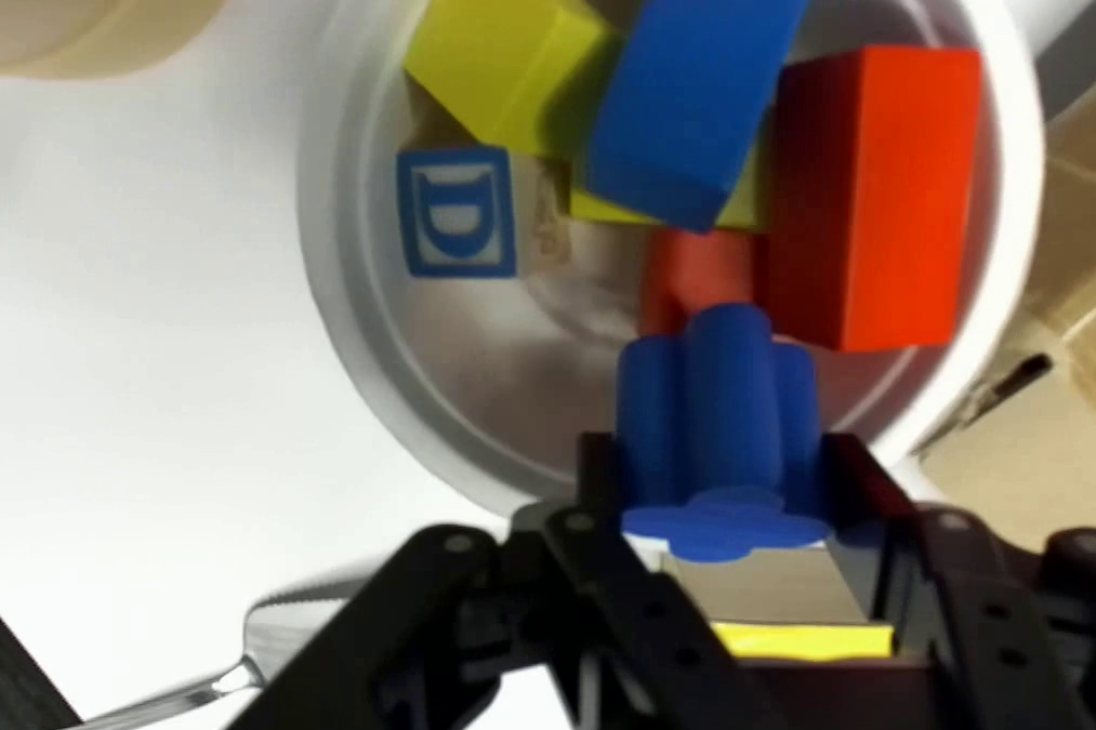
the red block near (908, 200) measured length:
2 inches
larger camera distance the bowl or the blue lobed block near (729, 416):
the bowl
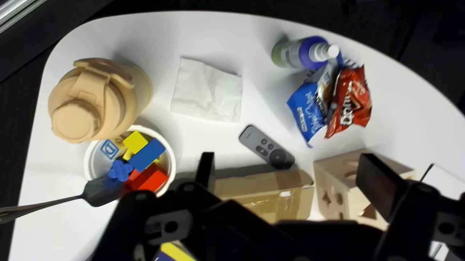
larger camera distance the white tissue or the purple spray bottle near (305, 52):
the white tissue
